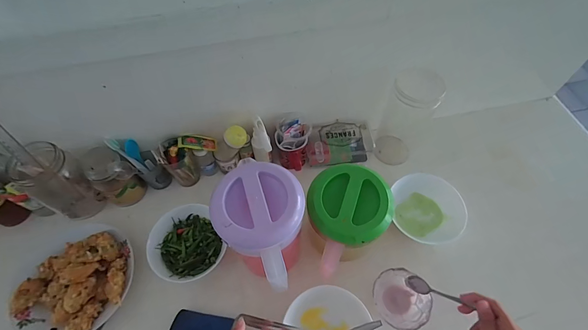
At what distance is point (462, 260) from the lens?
0.726 metres

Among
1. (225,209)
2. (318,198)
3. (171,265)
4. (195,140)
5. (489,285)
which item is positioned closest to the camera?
(225,209)

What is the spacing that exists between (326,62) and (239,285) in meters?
0.512

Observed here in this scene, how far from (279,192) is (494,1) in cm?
76.8

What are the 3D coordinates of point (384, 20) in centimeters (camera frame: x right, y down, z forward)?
(18.3, -29.2, 61.8)

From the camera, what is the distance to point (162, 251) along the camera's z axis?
0.571 metres

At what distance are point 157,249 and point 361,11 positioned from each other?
62.1 cm

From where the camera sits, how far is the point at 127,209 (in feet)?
2.087

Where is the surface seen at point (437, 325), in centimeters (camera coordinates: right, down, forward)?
(24.7, 27.7, 52.8)

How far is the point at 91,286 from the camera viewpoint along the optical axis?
20.59 inches

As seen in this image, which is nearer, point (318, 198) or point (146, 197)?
point (318, 198)

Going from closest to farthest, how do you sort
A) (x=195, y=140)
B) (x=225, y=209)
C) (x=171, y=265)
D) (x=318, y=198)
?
(x=225, y=209), (x=318, y=198), (x=171, y=265), (x=195, y=140)

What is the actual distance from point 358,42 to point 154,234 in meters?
0.569

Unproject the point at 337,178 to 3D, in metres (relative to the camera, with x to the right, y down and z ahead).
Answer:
(0.073, 0.022, 0.508)

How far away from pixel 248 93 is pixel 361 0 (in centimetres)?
32.1

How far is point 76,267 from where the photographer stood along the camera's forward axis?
1.699 ft

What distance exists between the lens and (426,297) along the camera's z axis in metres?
0.518

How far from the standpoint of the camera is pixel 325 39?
2.269 feet

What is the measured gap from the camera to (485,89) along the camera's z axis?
34.34 inches

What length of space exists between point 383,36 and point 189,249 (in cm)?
57.1

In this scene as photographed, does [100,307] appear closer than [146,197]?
Yes

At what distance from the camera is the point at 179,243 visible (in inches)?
22.93

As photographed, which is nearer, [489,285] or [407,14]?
[407,14]
